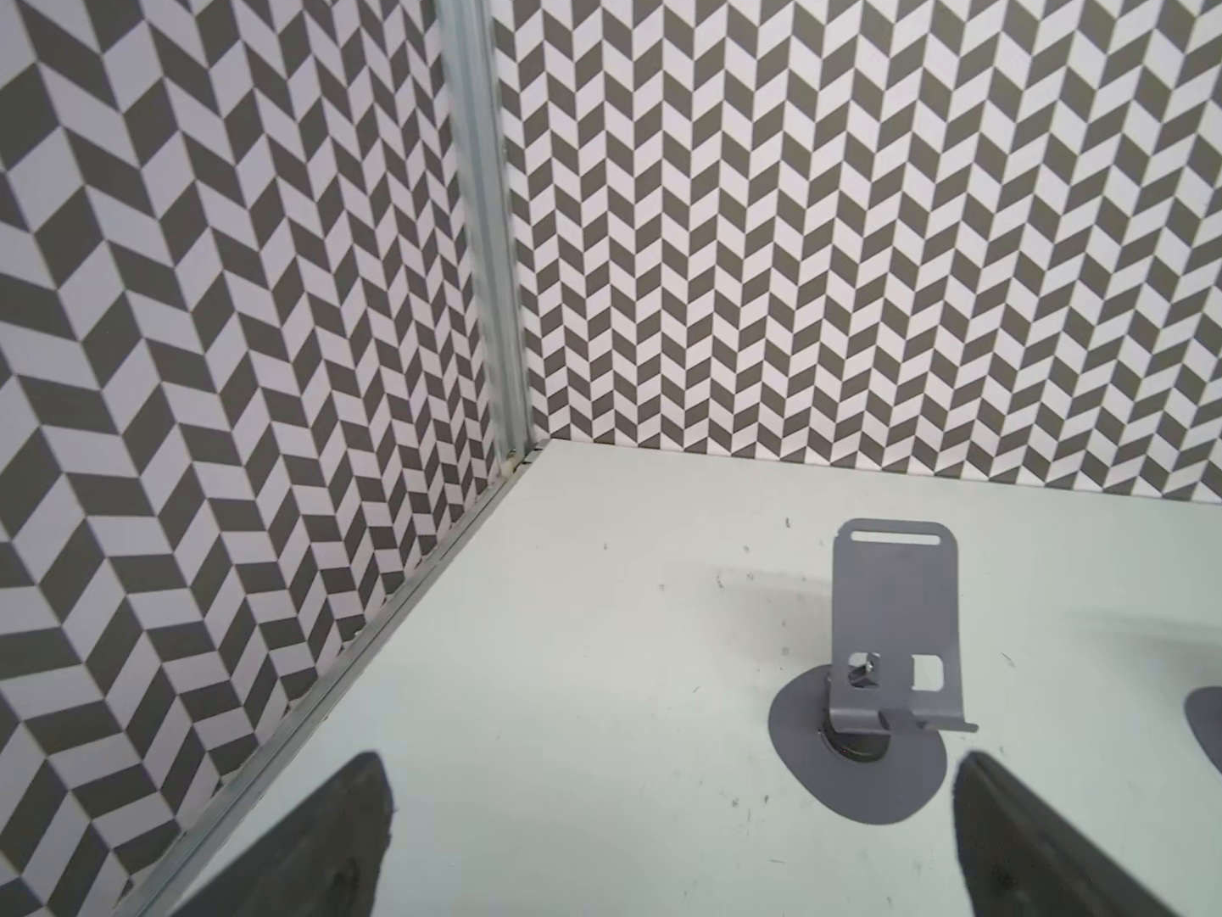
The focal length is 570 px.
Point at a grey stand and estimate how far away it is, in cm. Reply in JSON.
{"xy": [854, 724], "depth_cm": 25.7}
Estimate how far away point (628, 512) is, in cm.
47.4
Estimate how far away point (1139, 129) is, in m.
0.412
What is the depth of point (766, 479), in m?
0.517
